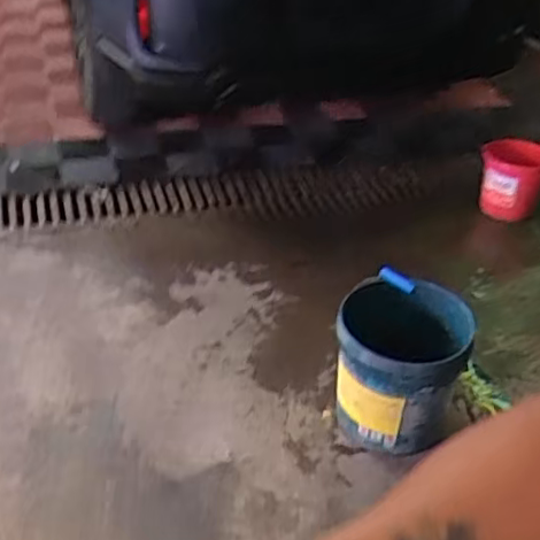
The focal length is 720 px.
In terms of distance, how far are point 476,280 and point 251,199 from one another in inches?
38.06

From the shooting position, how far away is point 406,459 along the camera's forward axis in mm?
1698

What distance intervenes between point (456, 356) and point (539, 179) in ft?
4.899

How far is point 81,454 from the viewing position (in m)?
1.706

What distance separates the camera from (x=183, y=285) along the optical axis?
2.275m

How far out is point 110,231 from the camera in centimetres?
286.2

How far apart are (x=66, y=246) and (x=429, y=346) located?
134.1 cm

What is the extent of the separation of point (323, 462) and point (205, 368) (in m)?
0.472

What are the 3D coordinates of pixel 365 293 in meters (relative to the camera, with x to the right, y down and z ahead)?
(0.232, 0.057, 1.733)

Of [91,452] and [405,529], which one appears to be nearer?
[405,529]

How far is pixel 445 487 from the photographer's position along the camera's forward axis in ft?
1.419

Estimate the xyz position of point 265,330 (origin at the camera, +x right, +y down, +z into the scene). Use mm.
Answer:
(-11, 178, 2122)

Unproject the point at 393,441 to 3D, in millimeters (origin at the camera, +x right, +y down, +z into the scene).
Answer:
(290, 404, 1679)

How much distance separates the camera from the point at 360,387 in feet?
5.200

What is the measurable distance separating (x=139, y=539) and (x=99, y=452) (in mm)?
300

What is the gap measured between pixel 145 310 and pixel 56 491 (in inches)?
24.00

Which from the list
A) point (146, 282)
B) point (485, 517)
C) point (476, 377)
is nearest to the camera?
point (485, 517)

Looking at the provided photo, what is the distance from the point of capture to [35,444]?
170.7 cm

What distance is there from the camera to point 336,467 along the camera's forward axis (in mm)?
1699

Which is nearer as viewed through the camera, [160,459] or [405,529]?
[405,529]

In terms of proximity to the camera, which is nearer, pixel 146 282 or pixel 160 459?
pixel 160 459

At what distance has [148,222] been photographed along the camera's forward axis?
2.889 metres

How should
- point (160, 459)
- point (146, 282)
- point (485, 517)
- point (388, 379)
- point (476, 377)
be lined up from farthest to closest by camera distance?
point (146, 282) > point (476, 377) > point (160, 459) > point (388, 379) > point (485, 517)
